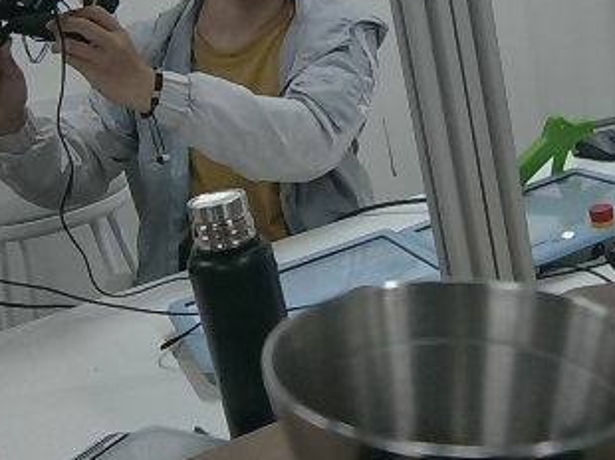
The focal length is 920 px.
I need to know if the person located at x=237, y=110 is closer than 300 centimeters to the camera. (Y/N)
Y
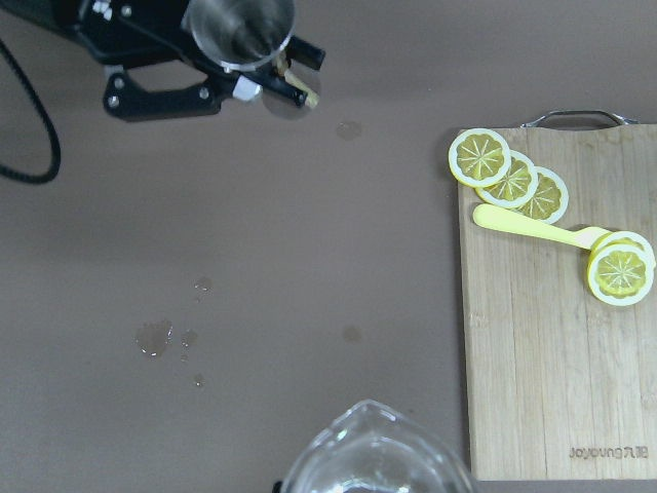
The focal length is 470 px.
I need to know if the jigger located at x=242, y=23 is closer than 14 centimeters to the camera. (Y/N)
N
